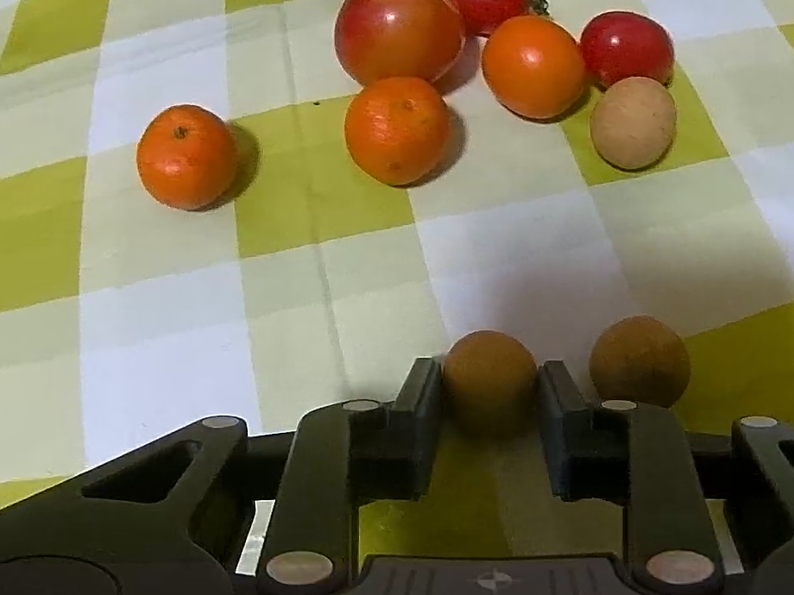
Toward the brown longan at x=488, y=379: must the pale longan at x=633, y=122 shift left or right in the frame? left
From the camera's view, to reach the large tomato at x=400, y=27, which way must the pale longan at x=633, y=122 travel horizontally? left
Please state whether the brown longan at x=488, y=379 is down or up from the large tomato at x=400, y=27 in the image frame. down
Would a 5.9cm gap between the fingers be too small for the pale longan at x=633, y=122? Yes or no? No.
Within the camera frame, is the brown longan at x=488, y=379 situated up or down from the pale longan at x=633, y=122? down
